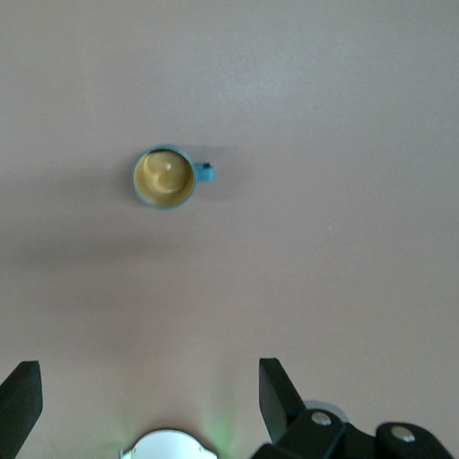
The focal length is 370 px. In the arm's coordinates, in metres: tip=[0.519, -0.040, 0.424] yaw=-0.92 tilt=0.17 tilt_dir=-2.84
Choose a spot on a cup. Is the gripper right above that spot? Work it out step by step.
Cup: at (167, 176)
Where the gripper would land: (180, 199)
Gap right in the image ≈ -0.020 m
Gap up in the image ≈ 0.030 m
Image right, in the arm's axes = (cos(yaw), sin(yaw)) = (cos(-0.92), sin(-0.92)) = (0.606, -0.796)
Image up, in the arm's axes = (-sin(yaw), cos(yaw)) = (0.796, 0.606)
Move = gap right · image right + gap up · image up = -0.020 · (0.606, -0.796) + 0.030 · (0.796, 0.606) = (0.012, 0.034) m
New position = tip + move = (0.519, -0.040) + (0.012, 0.034) = (0.531, -0.006) m
Distance to move = √(0.012² + 0.034²) = 0.036 m
Lined up (within 0.02 m)? 0.036 ≥ 0.02, so no
